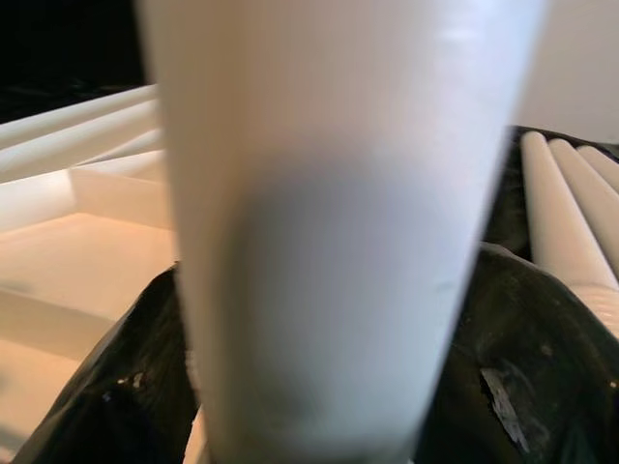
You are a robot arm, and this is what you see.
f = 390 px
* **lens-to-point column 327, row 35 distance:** 5.6 cm
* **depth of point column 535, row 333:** 6.1 cm
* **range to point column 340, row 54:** 5.8 cm
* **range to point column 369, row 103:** 6.2 cm
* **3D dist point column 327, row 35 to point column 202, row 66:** 2.2 cm
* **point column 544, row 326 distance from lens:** 6.1 cm
